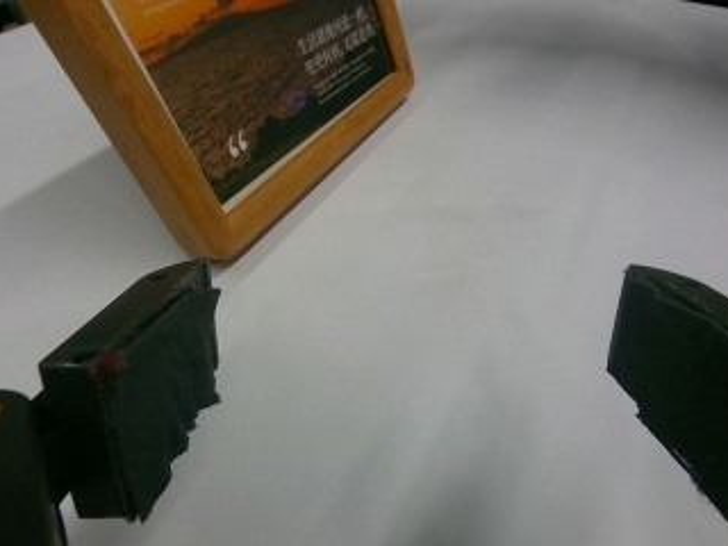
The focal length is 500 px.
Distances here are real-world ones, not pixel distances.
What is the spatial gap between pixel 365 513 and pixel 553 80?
286mm

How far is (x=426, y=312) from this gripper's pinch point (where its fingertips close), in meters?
0.071

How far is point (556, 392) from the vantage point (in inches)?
6.32

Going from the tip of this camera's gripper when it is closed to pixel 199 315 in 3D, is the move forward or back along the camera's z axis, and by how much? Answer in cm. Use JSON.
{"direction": "back", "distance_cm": 2.5}

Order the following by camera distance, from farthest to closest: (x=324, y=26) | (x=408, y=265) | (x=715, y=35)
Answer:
(x=715, y=35)
(x=324, y=26)
(x=408, y=265)

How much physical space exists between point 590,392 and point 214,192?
5.85 inches

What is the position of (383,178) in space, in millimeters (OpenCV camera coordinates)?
(9, -46, 239)

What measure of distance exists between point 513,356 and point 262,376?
85 mm

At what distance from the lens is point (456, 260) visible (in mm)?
201

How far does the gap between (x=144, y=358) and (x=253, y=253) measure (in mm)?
134

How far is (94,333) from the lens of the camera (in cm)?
7.0

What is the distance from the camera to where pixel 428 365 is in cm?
16.7

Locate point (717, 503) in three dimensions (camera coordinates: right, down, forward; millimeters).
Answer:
(52, 34, 71)

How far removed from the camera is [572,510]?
0.135 metres

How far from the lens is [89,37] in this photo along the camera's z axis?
147 mm

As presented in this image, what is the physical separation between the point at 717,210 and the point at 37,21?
27.8 cm

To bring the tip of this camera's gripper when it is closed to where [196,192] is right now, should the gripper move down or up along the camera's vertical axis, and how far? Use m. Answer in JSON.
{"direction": "up", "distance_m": 0.036}

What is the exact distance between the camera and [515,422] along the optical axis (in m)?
0.153

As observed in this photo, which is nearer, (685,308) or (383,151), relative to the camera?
(685,308)

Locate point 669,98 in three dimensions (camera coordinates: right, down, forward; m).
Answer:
(0.188, -0.107, 0.299)

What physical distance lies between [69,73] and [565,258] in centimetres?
19.2

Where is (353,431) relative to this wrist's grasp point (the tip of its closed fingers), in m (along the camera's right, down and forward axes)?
(-0.014, 0.041, 0.037)

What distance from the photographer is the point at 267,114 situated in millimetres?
204

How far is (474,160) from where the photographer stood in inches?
9.88

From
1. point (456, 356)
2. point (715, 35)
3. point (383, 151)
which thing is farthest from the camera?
point (715, 35)

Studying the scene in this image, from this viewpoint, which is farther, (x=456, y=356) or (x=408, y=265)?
(x=408, y=265)

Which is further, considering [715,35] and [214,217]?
[715,35]
